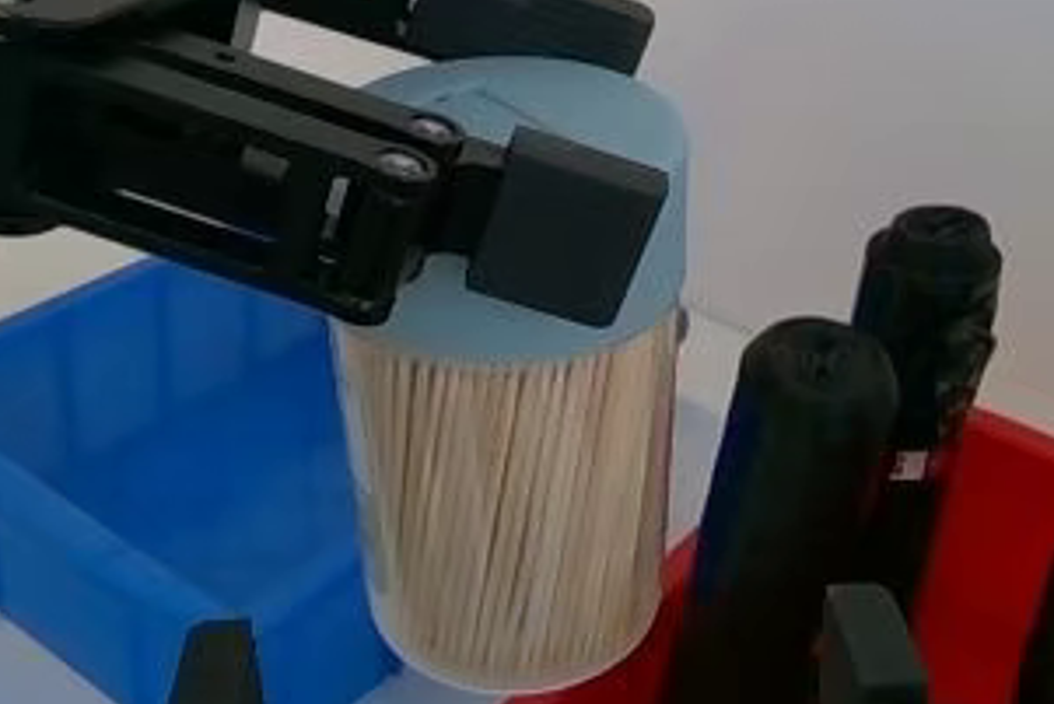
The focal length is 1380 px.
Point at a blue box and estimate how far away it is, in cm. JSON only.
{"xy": [131, 467], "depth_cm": 52.1}
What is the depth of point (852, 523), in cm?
32.3
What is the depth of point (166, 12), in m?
0.148
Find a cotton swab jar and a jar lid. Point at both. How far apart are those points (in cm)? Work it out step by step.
Cotton swab jar: pixel (509, 425), depth ≈ 17.4 cm
Jar lid: pixel (495, 92), depth ≈ 19.0 cm
Gap across the image ≈ 4.3 cm
Depth gap = 19.0 - 17.4 = 1.6 cm
Straight-line distance = sqrt(gap across the image^2 + depth gap^2) = sqrt(4.3^2 + 1.6^2) = 4.6 cm
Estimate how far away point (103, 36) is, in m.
0.139
